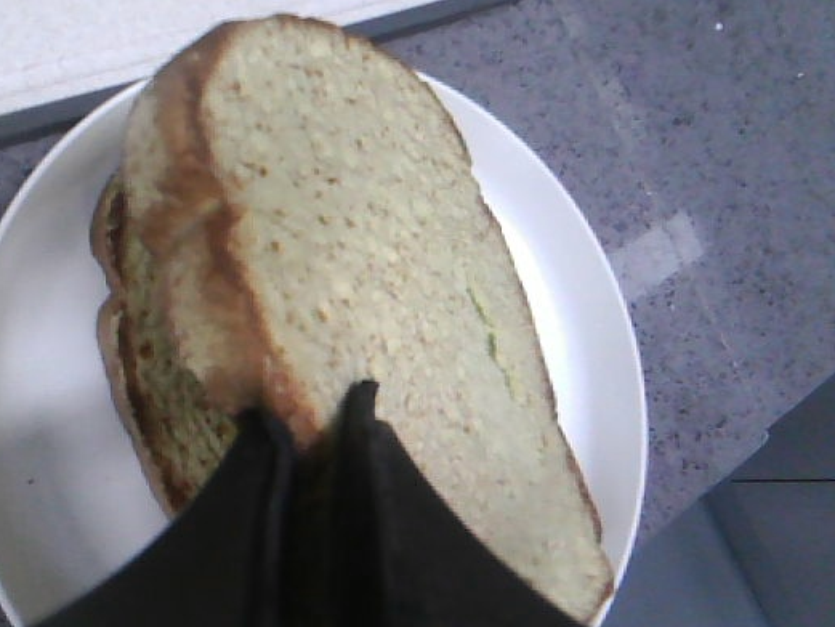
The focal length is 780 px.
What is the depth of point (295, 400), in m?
0.114
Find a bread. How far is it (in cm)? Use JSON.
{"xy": [311, 242], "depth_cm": 12.9}
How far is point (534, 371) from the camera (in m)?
0.176
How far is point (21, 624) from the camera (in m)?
0.154
